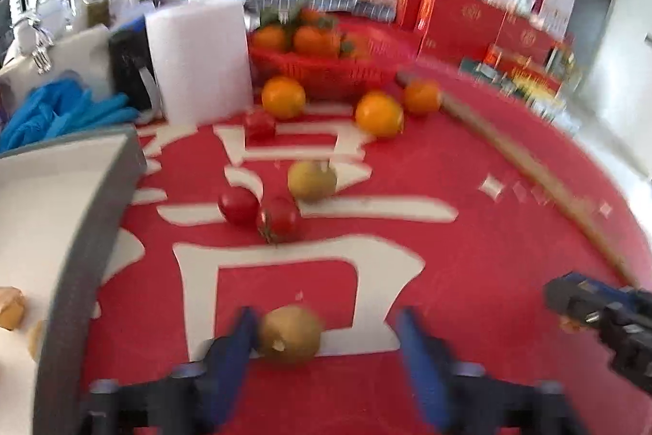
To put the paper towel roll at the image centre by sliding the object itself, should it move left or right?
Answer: right
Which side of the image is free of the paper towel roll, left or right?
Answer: right
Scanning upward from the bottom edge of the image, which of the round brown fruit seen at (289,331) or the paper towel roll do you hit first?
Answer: the round brown fruit
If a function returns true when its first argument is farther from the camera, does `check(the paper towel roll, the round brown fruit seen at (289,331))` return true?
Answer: yes
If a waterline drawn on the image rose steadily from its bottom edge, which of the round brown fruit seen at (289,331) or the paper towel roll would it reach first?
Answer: the round brown fruit
